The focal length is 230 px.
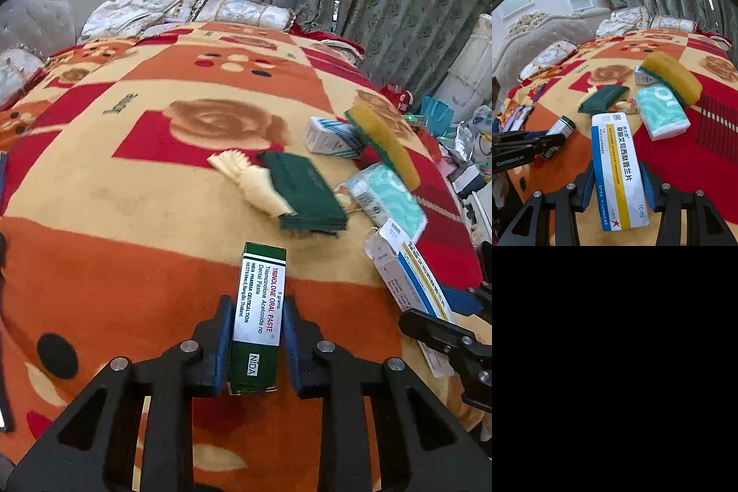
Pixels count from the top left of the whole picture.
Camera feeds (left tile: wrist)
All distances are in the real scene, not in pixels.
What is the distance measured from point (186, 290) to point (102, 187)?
11.2 cm

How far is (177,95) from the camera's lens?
24.2 cm

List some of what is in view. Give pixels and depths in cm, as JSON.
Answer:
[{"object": "patterned blanket", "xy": [127, 265], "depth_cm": 13.5}]

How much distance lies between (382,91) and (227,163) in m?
2.242

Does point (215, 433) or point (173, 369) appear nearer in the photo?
point (173, 369)

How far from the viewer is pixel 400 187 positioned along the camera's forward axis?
6.91 inches

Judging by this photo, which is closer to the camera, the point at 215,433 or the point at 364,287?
the point at 215,433

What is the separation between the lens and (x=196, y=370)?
0.071m

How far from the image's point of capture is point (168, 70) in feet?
0.930

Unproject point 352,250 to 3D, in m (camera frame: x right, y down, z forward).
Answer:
(0.082, 0.004, 0.168)

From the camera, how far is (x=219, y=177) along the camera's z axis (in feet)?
0.597

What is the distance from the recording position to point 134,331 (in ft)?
0.382

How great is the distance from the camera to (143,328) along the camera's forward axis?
11.9cm

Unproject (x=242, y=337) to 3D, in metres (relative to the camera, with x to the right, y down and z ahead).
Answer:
(-0.002, 0.043, 0.103)

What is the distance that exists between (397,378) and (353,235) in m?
0.137

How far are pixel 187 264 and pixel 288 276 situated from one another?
0.214ft

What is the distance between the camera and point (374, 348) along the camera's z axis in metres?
0.132

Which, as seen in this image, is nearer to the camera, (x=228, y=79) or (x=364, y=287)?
(x=364, y=287)
